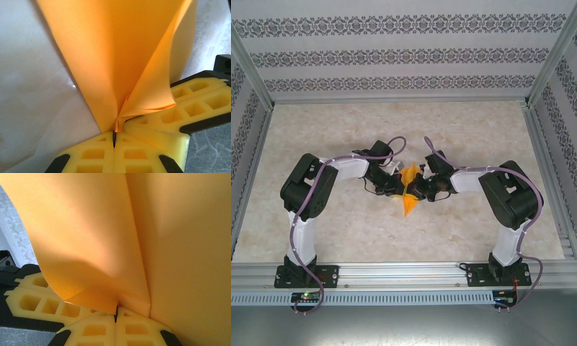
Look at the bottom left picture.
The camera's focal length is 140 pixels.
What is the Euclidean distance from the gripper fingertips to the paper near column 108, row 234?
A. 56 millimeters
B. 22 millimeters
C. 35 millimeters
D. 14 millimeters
A
